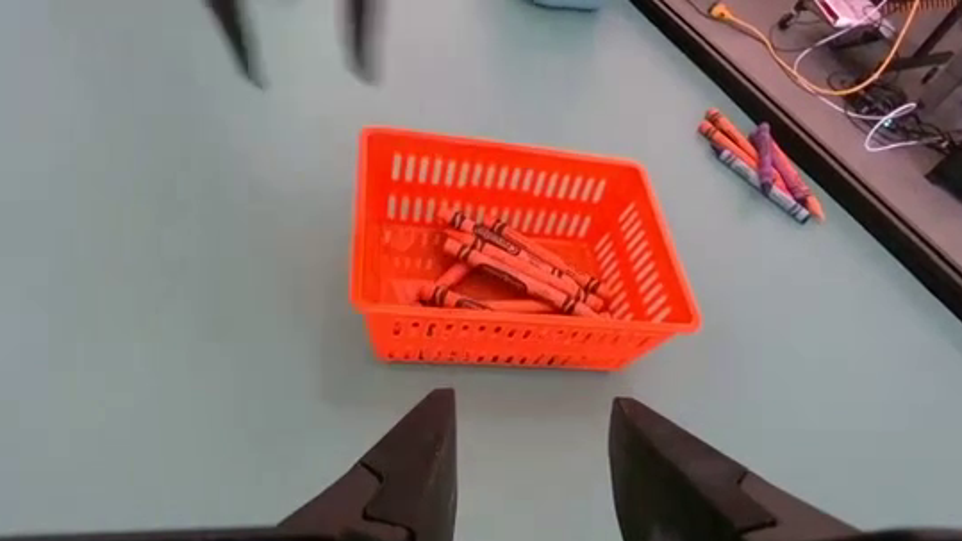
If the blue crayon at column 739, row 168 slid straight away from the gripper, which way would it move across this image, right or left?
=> Right
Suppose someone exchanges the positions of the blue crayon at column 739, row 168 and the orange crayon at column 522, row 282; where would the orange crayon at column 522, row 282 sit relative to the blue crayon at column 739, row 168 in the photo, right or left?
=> Right
